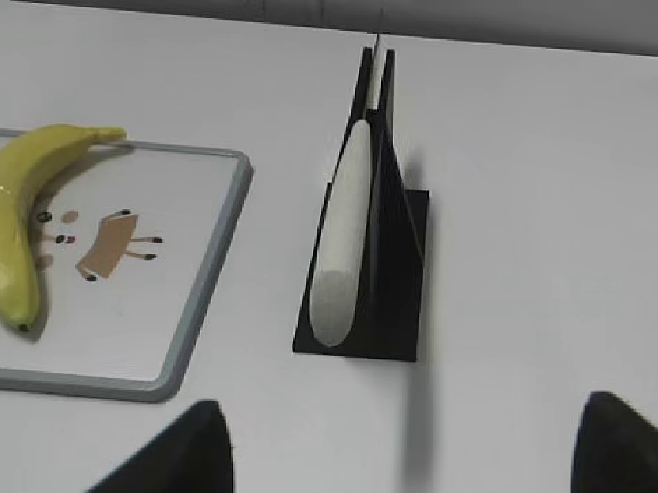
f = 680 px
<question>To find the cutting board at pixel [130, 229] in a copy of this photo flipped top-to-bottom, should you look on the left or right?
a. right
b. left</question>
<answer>b</answer>
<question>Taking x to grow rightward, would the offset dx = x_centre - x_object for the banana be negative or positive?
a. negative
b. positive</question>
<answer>b</answer>
